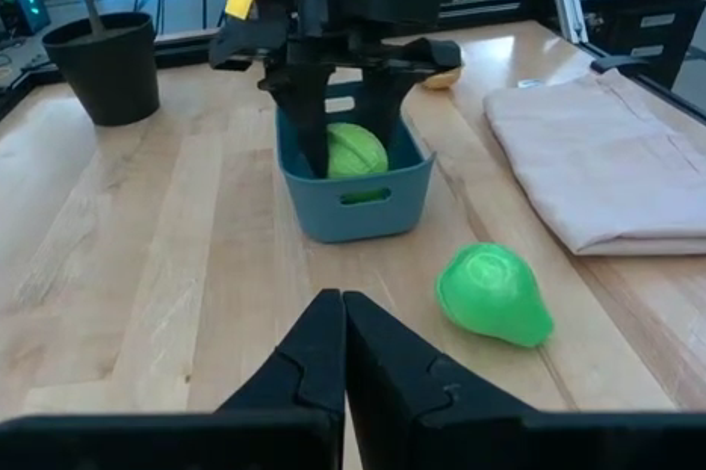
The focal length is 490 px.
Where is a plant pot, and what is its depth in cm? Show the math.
Position in the image: (108, 62)
Edges: (66, 80), (155, 61)
Apparent span = √((155 − 66)² + (80 − 61)²) = 91 px
Physical span ≈ 9.7 cm
Distance = focal length × physical span / apparent span = 490 × 9.7 / 91 = 52.2 cm
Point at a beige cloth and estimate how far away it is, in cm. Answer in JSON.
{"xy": [632, 197], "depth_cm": 32.5}
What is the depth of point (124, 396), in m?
0.267
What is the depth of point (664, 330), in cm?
25.8
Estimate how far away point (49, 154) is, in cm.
52.8
